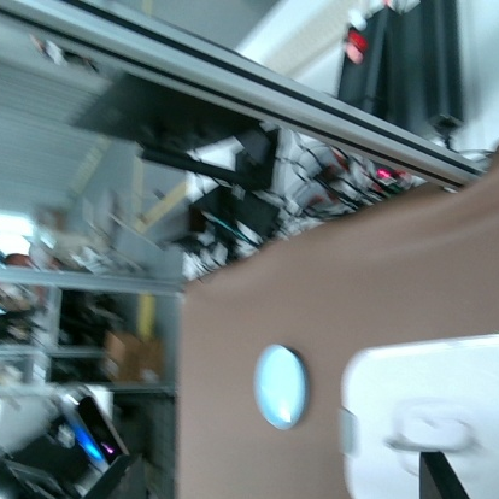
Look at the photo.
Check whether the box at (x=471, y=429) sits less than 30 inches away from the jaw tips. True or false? true
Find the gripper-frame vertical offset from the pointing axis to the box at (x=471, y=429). down 5.6 inches
